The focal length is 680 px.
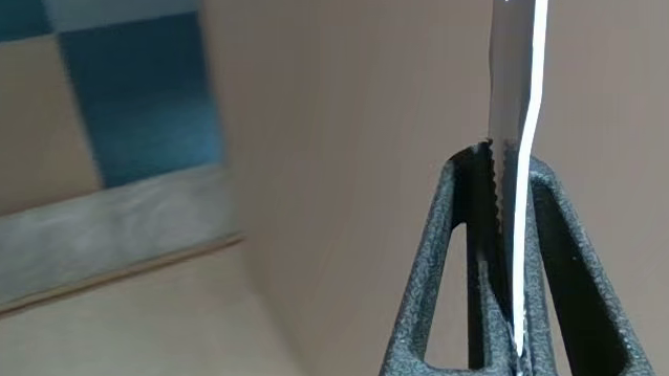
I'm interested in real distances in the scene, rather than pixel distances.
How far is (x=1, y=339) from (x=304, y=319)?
0.57 metres

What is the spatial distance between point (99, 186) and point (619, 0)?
4.564ft

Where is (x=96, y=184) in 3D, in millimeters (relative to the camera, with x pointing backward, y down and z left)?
(-1529, -6, 500)

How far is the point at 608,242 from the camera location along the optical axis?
12.98 inches

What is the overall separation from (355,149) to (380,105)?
0.281 feet

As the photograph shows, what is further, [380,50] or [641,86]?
[380,50]

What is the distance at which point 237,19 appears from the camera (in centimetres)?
85.7

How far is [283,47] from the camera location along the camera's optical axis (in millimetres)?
724

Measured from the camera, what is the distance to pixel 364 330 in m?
0.77

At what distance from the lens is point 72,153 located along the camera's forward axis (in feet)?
5.29

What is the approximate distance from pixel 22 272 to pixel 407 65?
1.08 m

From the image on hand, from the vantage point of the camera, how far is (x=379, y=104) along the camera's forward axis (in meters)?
0.54

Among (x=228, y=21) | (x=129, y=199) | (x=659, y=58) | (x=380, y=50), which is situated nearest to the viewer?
(x=659, y=58)

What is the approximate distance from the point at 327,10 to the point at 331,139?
0.14m

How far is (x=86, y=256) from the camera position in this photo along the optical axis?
135.6 cm

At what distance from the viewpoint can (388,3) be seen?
1.566 feet

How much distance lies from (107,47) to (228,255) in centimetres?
87.8

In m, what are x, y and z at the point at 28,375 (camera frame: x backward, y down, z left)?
(-1.179, 0.309, 0.496)

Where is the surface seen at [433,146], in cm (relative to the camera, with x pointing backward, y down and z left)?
(-47.6, -3.0, -7.0)

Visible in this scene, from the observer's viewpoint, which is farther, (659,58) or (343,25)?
(343,25)

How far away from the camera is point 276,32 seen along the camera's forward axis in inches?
28.82

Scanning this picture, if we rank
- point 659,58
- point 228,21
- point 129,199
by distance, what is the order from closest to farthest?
point 659,58, point 228,21, point 129,199

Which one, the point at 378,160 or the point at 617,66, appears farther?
the point at 378,160
